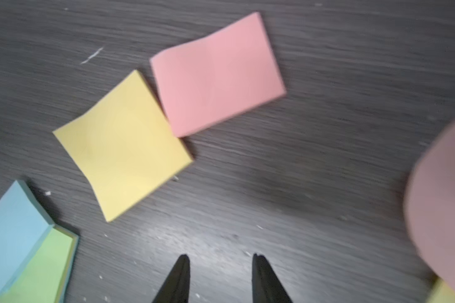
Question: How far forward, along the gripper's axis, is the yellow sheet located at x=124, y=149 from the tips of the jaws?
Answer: Approximately 69 millimeters

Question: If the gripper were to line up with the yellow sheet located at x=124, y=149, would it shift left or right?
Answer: Left

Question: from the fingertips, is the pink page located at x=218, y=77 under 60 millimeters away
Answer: Nope

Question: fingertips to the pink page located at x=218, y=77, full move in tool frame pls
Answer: Left 5 millimeters / up 65 millimeters / forward 72 millimeters

